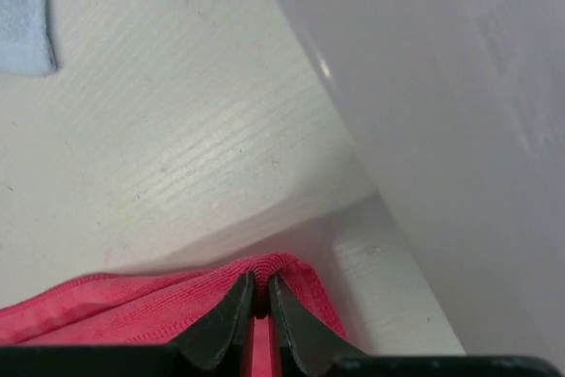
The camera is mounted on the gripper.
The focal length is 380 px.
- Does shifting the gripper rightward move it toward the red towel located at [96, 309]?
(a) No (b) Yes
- a
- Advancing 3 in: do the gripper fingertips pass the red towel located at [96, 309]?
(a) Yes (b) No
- a
